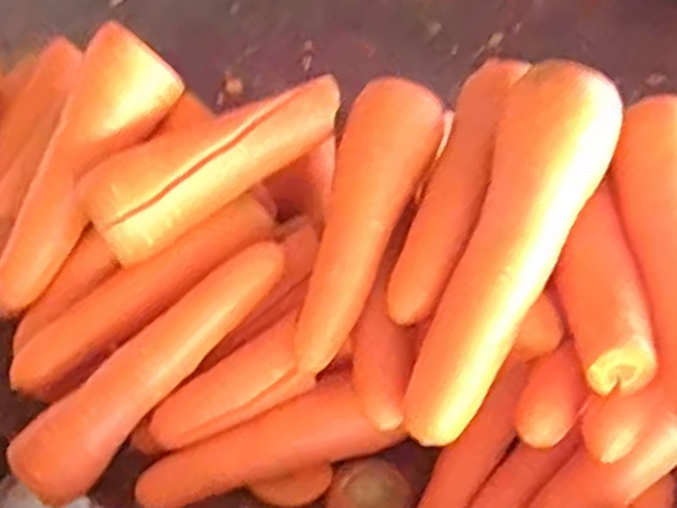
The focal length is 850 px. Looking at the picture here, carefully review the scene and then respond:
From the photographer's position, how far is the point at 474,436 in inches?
20.91

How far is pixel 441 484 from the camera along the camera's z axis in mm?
522

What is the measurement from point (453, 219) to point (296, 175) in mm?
217

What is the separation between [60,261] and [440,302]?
258 millimetres

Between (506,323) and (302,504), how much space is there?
6.82 inches

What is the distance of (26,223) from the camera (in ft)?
1.81

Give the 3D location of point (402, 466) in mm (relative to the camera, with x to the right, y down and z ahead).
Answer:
(40, 133, 531)

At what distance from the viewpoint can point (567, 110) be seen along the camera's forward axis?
0.49 metres

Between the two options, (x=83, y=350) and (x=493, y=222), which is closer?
(x=493, y=222)

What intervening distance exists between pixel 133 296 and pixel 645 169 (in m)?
0.32

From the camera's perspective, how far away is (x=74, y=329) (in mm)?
545

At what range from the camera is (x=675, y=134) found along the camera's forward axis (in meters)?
0.51

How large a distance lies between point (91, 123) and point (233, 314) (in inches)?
6.10

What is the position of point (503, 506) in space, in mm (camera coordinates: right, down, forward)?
(99, 152, 513)

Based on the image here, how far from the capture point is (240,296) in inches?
20.78

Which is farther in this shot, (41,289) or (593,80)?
(41,289)

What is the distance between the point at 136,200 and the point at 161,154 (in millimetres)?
35

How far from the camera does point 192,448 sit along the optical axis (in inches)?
20.40

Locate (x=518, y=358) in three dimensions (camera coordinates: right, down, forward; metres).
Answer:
(0.108, 0.063, 0.515)

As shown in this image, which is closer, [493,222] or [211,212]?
[493,222]

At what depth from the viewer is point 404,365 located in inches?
18.85
